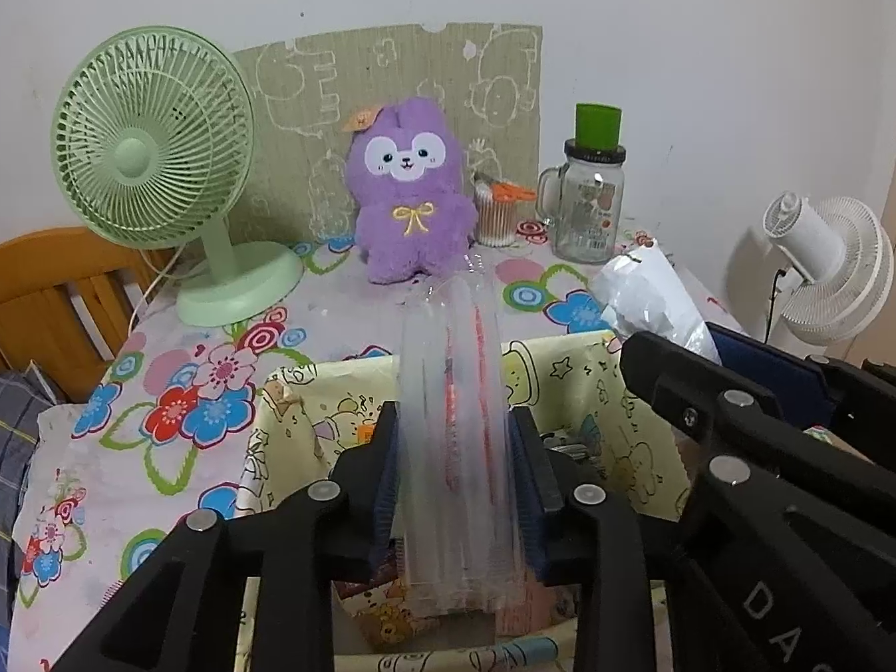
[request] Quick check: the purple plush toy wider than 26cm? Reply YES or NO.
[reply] NO
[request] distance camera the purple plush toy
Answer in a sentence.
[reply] That's 42.1cm.
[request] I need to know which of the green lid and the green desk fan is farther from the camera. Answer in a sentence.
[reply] It's the green lid.
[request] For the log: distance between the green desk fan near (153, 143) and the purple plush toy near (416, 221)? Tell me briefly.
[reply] 27.1cm or so.
